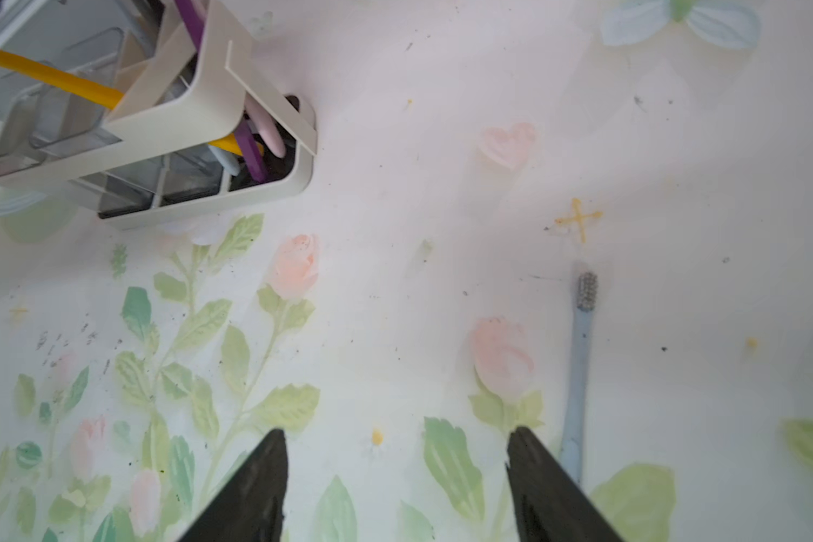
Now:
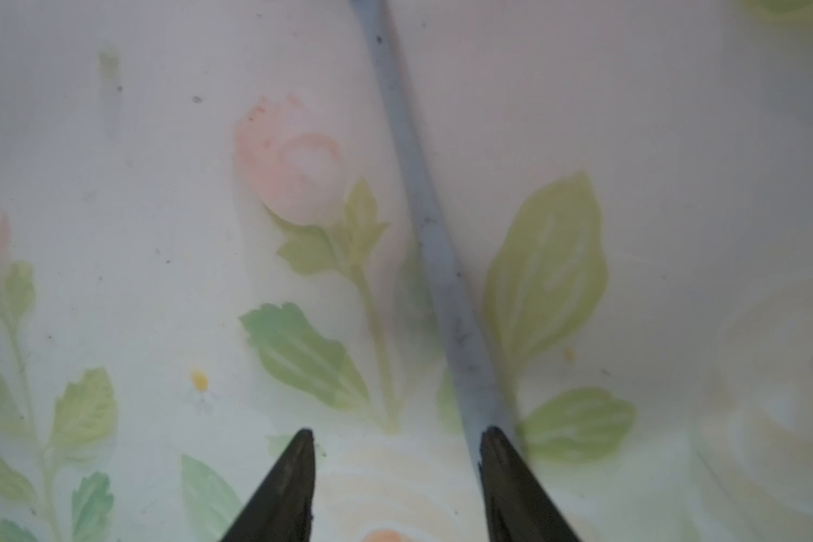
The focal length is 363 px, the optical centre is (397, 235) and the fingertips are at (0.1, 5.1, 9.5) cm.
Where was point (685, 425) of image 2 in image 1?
out of view
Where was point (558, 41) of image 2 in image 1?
[681, 394]
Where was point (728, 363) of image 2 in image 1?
out of view
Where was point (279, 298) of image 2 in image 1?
[455, 422]
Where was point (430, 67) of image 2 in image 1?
[605, 363]
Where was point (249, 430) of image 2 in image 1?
[392, 489]
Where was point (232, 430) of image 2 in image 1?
[379, 481]
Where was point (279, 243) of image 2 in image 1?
[472, 392]
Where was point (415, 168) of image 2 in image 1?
[574, 406]
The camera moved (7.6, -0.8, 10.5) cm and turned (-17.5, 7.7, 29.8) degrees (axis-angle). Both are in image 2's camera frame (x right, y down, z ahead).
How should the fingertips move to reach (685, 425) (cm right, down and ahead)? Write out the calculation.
Match in image 1: out of view, so can't triangulate
Depth ~ 10.4 cm
Right of the camera ~ 8.3 cm
Down from the camera ~ 5.1 cm
Offset = (right, down, depth) - fingertips = (8.3, 5.1, 10.4) - (0.1, 5.1, 9.5) = (8.2, 0.0, 0.9) cm
Would the fingertips close on that exact spot? no
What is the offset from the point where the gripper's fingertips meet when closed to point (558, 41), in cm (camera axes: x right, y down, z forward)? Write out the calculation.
Match in image 1: (681, 394)
Lens distortion: small, but non-square pixels can throw off triangulation
Depth ~ 9.9 cm
Right of the camera ~ 4.4 cm
Down from the camera ~ -4.9 cm
Offset = (right, down, depth) - fingertips = (4.4, -4.9, 9.9) - (0.1, 5.1, 9.5) = (4.3, -10.0, 0.4) cm
Would the fingertips close on that exact spot? no
